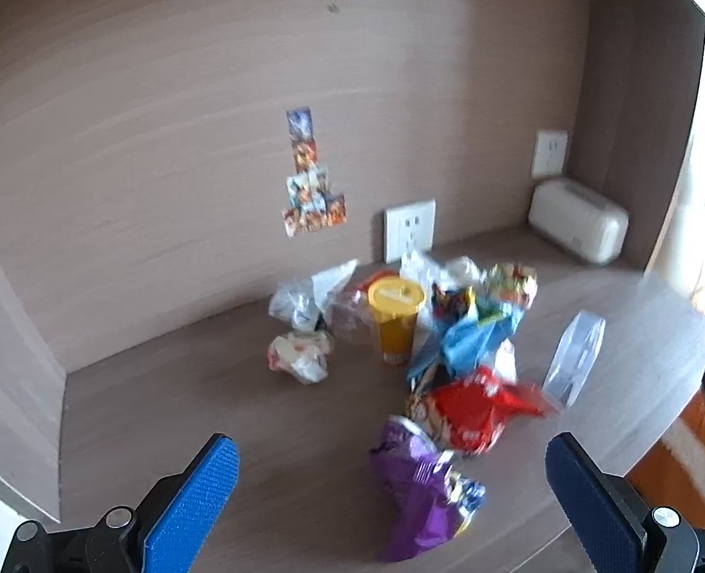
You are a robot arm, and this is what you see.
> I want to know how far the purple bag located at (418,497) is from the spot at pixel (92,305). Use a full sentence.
Between the purple bag located at (418,497) and the spot at pixel (92,305), the distance is 435 mm.
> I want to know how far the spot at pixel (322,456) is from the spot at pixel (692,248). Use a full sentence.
Between the spot at pixel (322,456) and the spot at pixel (692,248), the distance is 1004 mm.
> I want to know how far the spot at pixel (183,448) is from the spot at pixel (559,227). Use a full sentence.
Between the spot at pixel (183,448) and the spot at pixel (559,227), the distance is 647 mm.
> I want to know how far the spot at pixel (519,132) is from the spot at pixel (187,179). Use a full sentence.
Between the spot at pixel (519,132) and the spot at pixel (187,179), the distance is 498 mm.
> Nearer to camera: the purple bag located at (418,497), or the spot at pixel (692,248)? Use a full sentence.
Between the purple bag located at (418,497) and the spot at pixel (692,248), the one more in the foreground is the purple bag located at (418,497).
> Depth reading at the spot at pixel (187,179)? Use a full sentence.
From the look of it, the spot at pixel (187,179) is 390 mm from the camera.
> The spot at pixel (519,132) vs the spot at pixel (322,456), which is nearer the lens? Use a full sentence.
In the depth comparison of the spot at pixel (519,132) and the spot at pixel (322,456), the closer one is the spot at pixel (322,456).
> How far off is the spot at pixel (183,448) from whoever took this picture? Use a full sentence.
The camera sees the spot at pixel (183,448) at a depth of 336 mm.
